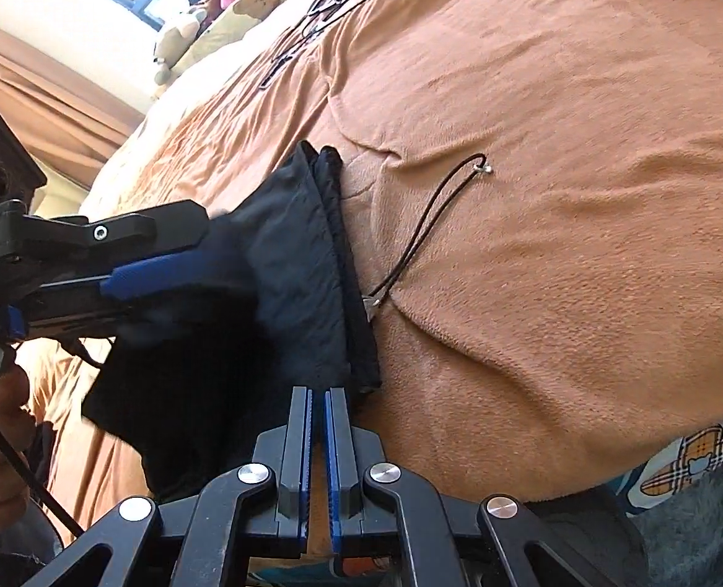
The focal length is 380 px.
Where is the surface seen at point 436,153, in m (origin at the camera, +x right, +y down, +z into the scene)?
(0.057, -0.104, 0.278)

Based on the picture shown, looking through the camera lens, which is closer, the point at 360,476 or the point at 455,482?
the point at 360,476

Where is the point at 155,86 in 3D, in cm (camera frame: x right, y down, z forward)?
(-86.2, -91.1, 136.8)

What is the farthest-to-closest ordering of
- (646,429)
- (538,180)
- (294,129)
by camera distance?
(294,129) → (538,180) → (646,429)

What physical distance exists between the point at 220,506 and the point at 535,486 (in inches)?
6.01

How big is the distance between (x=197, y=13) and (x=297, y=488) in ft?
5.90

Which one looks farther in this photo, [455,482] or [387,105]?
[387,105]

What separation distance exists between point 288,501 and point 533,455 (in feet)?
0.47

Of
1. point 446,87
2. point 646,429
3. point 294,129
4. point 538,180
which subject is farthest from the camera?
point 294,129

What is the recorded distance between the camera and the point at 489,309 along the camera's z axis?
21.1cm

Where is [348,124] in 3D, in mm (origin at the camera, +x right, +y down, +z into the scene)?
(-10, -172, 378)

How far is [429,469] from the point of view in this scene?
19.2cm

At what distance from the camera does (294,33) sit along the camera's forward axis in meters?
0.72

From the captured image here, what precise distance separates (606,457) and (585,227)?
0.394 ft

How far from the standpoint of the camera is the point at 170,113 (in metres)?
1.03

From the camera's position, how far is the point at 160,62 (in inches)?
49.36

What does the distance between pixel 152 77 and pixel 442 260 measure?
173.5cm

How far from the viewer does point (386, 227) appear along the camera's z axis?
0.28m

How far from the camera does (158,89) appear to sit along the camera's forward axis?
1.37 m

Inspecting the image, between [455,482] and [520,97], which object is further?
[520,97]

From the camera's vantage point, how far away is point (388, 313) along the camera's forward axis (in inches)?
9.87

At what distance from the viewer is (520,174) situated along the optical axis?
23.0cm

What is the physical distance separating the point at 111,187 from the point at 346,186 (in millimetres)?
1132
